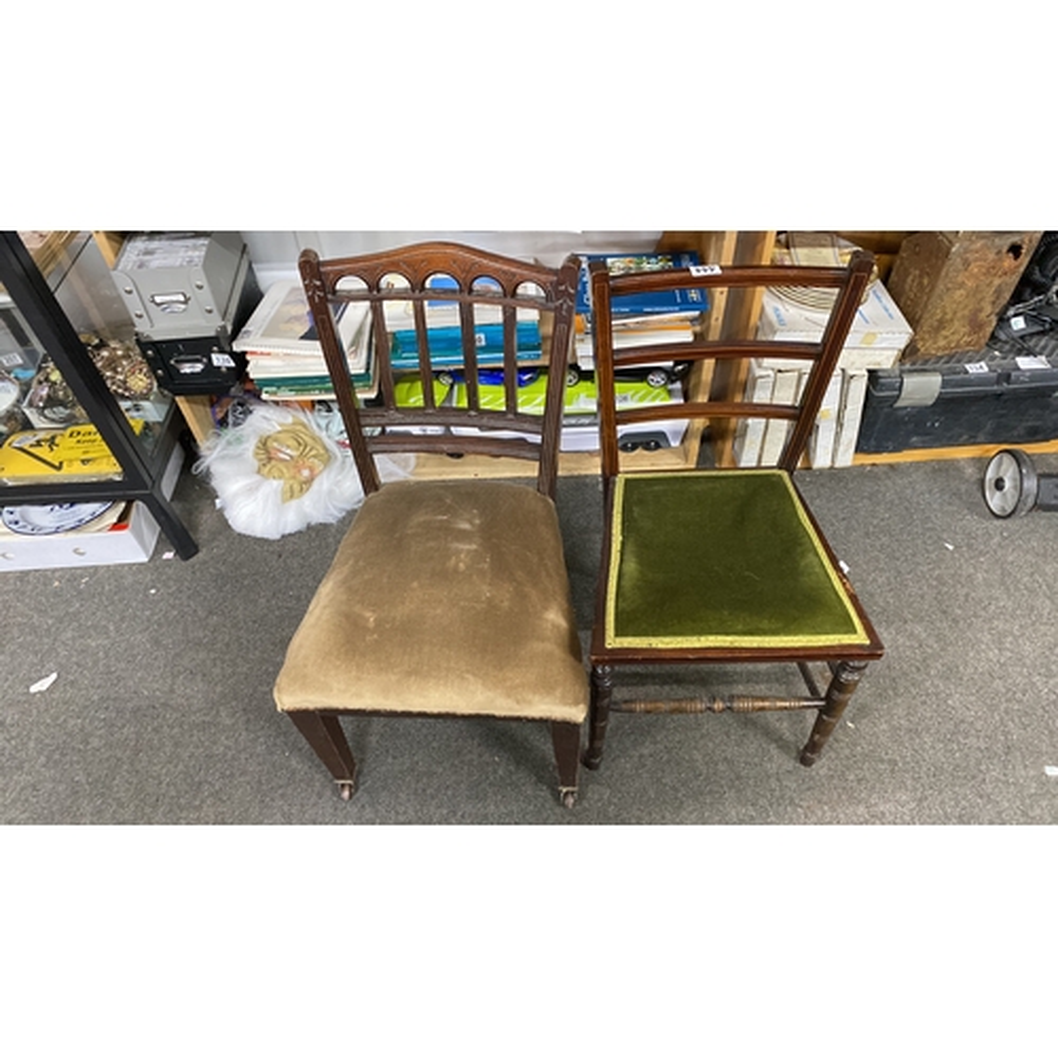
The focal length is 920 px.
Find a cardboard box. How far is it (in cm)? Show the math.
Location: (862, 339)
Opposite edges: (758, 324), (913, 333)
Span in the image = sqrt((913 - 758)^2 + (333 - 324)^2) = 155 px
Physical span: about 32.9 cm
Depth = focal length * physical span / span in the image = 920 * 32.9 / 155 = 195.3 cm
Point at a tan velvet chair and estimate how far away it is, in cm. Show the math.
Location: (432, 536)
Opposite edges: (436, 714), (453, 244)
Span in the image = sqrt((453 - 436)^2 + (714 - 244)^2) = 470 px
Physical span: about 72.8 cm
Depth = focal length * physical span / span in the image = 920 * 72.8 / 470 = 142.5 cm
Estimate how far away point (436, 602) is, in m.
1.418
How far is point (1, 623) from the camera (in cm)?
192.1
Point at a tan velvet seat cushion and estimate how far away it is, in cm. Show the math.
Location: (443, 610)
Opposite edges: (288, 648), (568, 580)
Span in the image = sqrt((568 - 288)^2 + (648 - 580)^2) = 288 px
Physical span: about 44.0 cm
Depth = focal length * physical span / span in the image = 920 * 44.0 / 288 = 140.6 cm
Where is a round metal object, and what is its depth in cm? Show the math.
Location: (1010, 483)
Opposite edges: (1010, 449), (1010, 517)
Span in the image = 517 - 449 = 68 px
Physical span: about 14.9 cm
Depth = focal length * physical span / span in the image = 920 * 14.9 / 68 = 201.6 cm
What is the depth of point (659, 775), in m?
1.663
